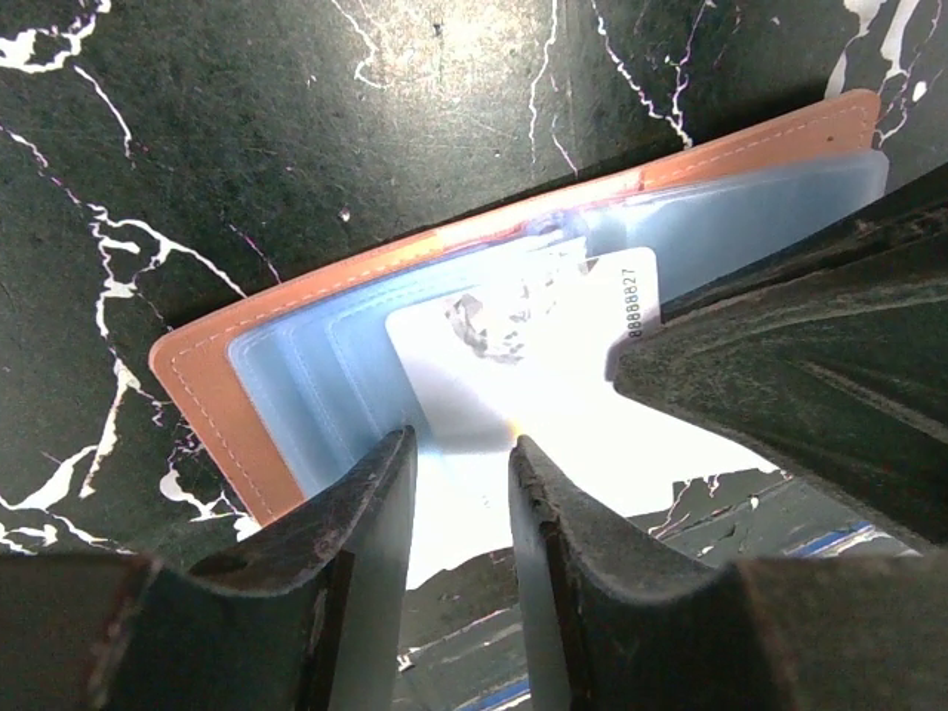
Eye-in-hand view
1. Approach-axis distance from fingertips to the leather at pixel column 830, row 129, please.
4.4 cm
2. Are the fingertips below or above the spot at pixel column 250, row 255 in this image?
below
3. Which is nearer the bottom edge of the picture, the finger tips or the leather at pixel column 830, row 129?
the finger tips
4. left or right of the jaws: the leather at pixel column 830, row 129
right
